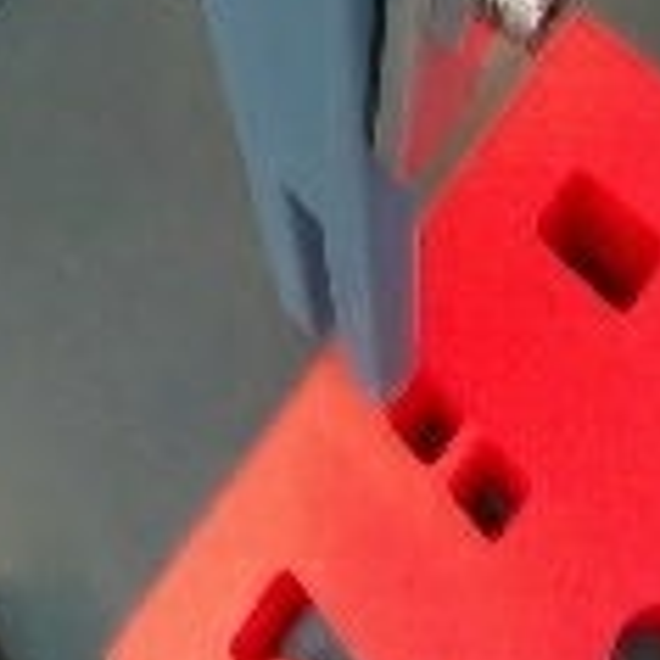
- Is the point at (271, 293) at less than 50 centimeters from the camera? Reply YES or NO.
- YES
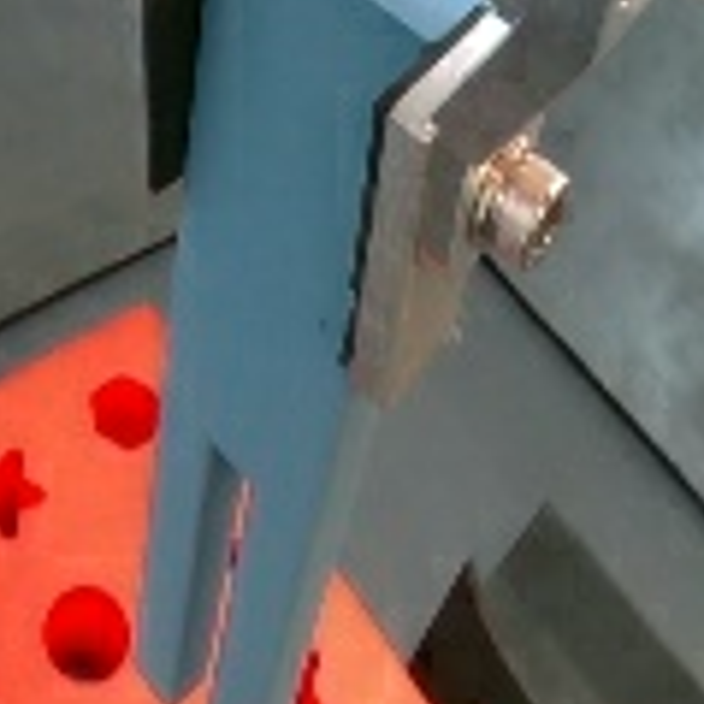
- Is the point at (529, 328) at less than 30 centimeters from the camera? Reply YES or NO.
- NO
